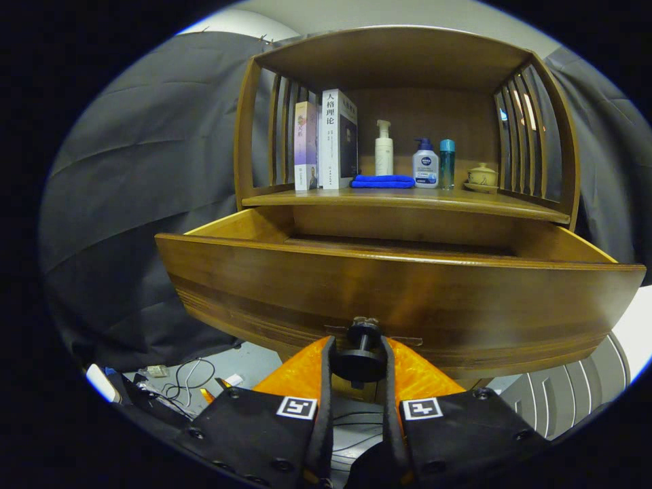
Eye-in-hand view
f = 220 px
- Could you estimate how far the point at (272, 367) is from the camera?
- ~86.7 centimetres.
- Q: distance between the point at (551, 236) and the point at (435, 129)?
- ~45.9 centimetres.
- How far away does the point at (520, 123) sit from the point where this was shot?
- ~26.4 centimetres.
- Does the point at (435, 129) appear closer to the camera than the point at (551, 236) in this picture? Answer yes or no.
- No.
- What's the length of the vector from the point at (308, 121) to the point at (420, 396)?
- ~51.9 centimetres.
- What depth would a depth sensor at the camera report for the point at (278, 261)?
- ~16.0 centimetres.
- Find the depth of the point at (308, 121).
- ~41.3 centimetres.
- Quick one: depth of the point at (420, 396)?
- ~6.5 centimetres.
